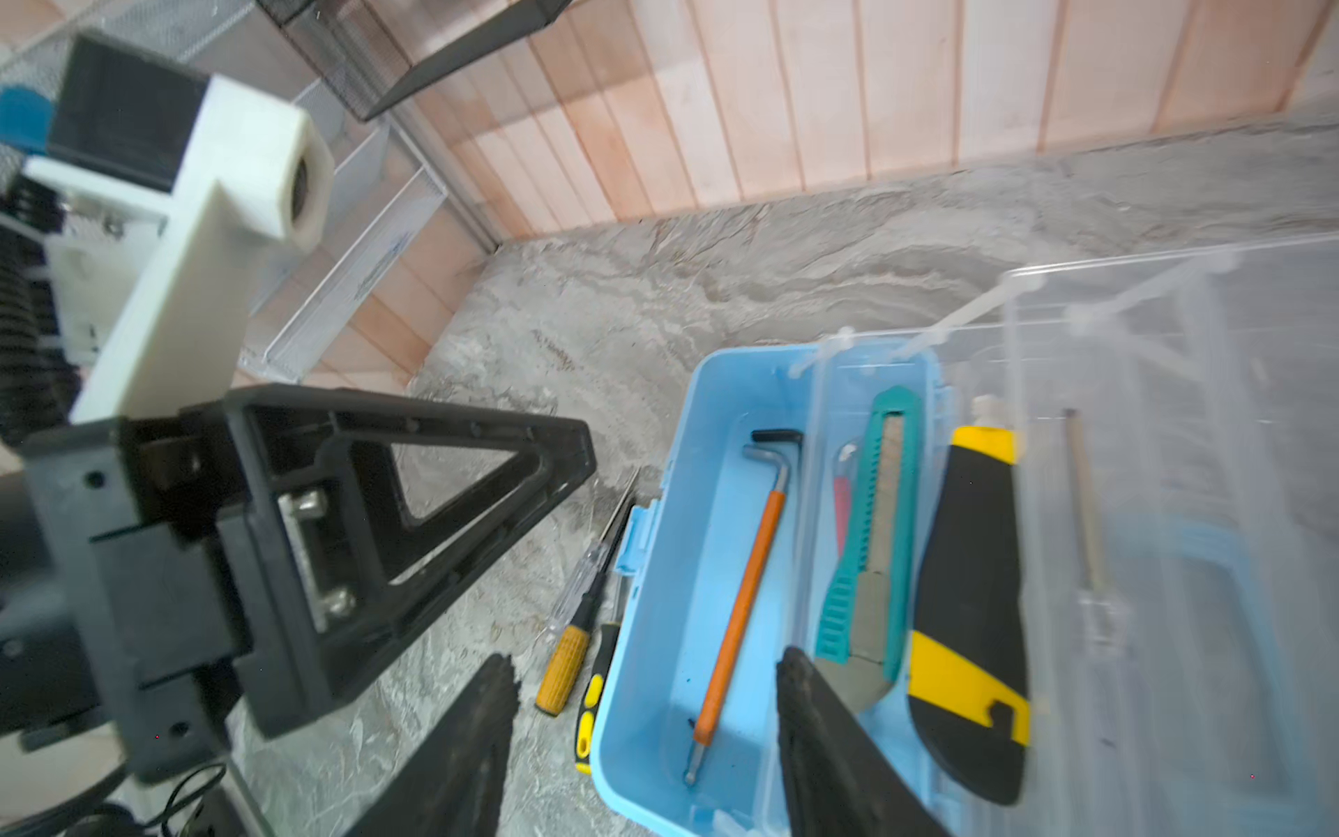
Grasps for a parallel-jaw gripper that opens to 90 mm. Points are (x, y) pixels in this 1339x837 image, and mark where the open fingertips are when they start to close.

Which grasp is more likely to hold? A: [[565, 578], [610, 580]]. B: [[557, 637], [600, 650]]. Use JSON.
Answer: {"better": "B", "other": "slips"}

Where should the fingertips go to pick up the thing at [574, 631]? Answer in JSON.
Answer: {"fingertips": [[542, 654], [612, 636]]}

